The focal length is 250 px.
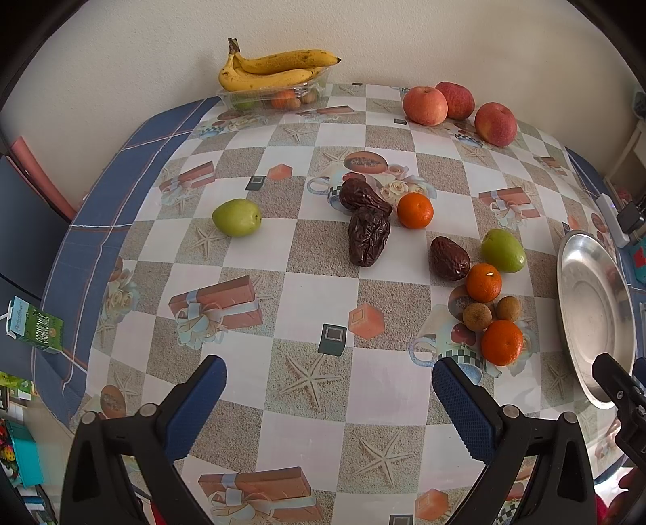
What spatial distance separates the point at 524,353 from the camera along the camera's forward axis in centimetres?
17.3

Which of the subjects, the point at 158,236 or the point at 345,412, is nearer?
the point at 345,412

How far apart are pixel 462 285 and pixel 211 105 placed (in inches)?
21.74

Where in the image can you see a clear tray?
[259,97]

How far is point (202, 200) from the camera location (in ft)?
0.846

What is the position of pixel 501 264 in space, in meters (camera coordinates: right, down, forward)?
(0.161, -0.019, 0.188)

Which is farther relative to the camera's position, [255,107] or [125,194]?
[255,107]

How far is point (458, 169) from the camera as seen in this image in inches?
10.00

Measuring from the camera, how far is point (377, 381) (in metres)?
0.176

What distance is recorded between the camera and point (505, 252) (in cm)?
18.2

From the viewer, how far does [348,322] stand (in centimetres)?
19.6

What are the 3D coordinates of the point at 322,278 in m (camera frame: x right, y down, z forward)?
(-0.004, -0.005, 0.212)

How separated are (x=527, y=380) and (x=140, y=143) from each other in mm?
737

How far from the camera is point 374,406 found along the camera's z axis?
0.169m

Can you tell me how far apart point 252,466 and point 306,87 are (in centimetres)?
45.9

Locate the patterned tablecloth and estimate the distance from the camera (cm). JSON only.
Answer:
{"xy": [307, 299], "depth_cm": 20.5}

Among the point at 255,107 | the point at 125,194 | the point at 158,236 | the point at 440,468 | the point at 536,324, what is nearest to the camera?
the point at 440,468

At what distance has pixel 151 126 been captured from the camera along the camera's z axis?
0.387 meters

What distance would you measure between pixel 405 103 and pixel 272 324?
1.164 feet
